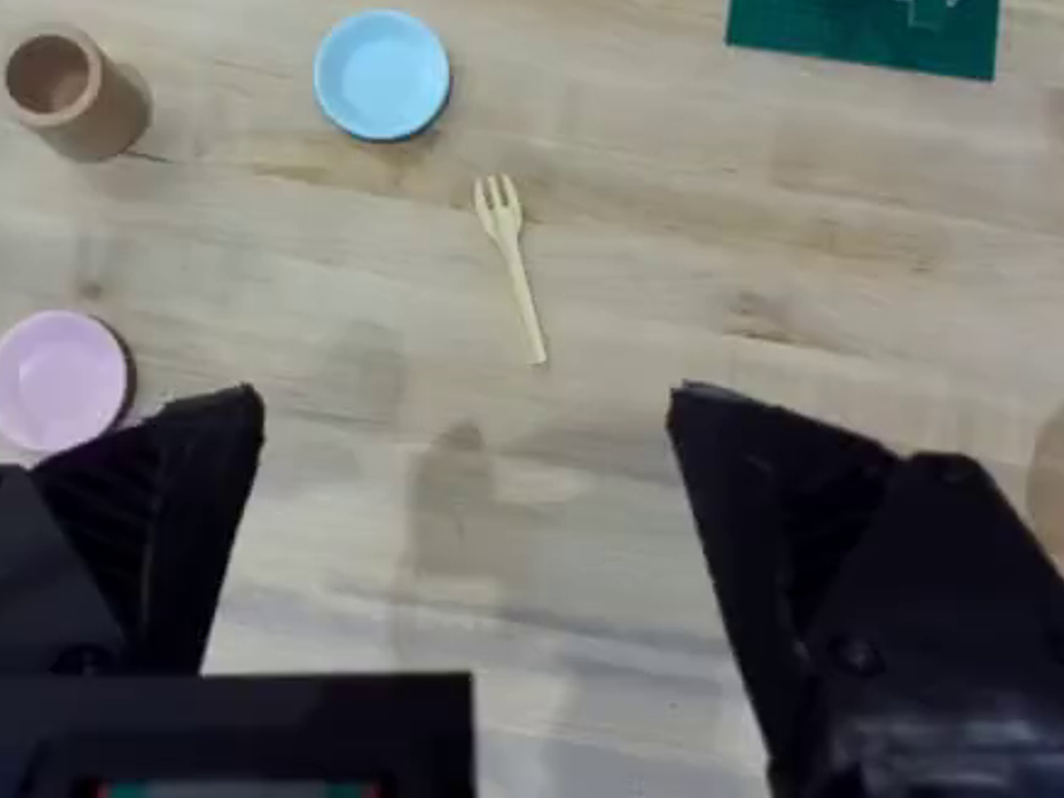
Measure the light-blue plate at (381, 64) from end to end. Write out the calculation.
Real span ≈ 7.7 cm
Endpoints: (316, 75), (447, 75)
Span in pixels = 447 - 316 = 131 px
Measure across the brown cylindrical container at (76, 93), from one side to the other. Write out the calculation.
Real span ≈ 5.5 cm
Endpoints: (42, 136), (106, 56)
Span in pixels = √((106 - 42)² + (136 - 56)²) = 102 px
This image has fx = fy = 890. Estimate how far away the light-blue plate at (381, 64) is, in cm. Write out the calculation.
Depth = focal length · real span / span in pixels = 890 · 7.7 / 131 = 52.3 cm
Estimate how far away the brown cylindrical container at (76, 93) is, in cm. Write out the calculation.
Depth = focal length · real span / span in pixels = 890 · 5.5 / 102 = 48.0 cm
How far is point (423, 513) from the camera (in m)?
0.499
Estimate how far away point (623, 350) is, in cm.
51.2
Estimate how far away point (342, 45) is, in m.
0.526
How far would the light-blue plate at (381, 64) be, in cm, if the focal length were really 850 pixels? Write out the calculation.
Depth = focal length · real span / span in pixels = 850 · 7.7 / 131 = 50.0 cm
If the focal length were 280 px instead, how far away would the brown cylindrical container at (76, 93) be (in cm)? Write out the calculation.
Depth = focal length · real span / span in pixels = 280 · 5.5 / 102 = 15.1 cm
